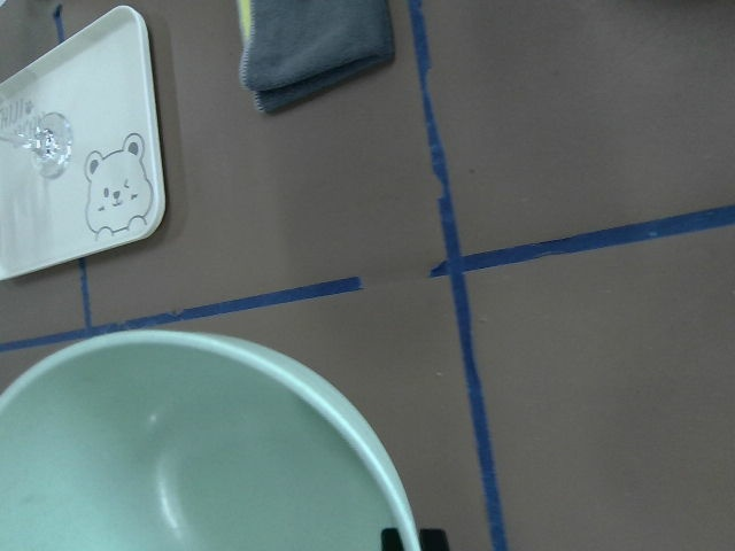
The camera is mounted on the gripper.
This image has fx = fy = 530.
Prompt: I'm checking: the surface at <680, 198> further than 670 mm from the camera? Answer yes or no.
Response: No.

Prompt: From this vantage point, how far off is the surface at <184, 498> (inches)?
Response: 7.7 in.

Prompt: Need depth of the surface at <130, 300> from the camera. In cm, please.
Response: 52.9 cm.

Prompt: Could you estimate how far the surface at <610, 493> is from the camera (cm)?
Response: 30.8 cm.

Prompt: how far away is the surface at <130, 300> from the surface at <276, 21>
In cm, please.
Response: 30.3 cm.

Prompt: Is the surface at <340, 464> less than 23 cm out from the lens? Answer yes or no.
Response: Yes.

